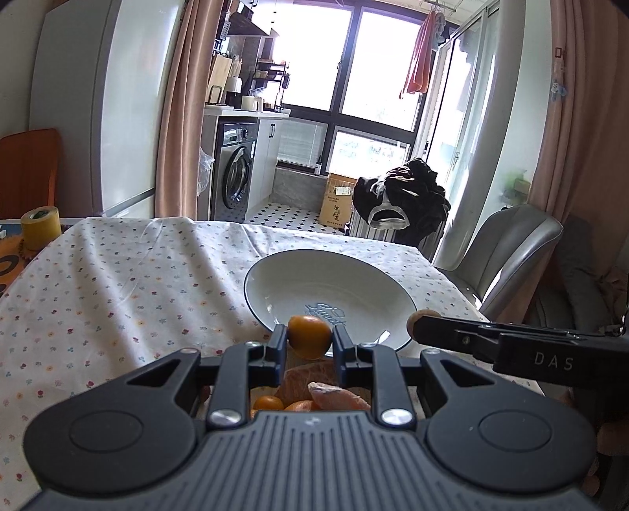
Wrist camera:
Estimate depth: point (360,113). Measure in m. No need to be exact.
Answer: 2.50 m
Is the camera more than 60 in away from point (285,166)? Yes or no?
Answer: Yes
